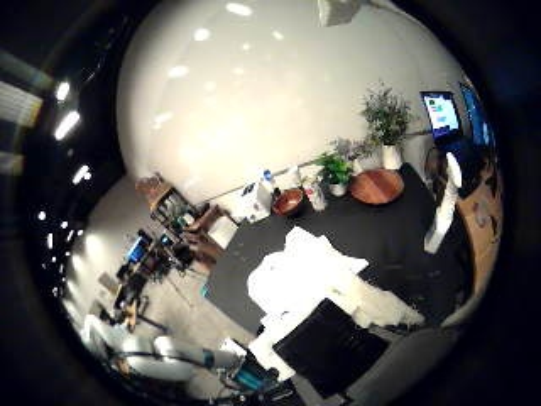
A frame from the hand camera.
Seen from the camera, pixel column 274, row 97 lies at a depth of 23.9 inches.
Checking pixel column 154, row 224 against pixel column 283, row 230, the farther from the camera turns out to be pixel column 154, row 224.
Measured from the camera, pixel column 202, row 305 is 55.3 inches away.
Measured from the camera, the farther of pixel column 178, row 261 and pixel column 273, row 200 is pixel column 178, row 261.
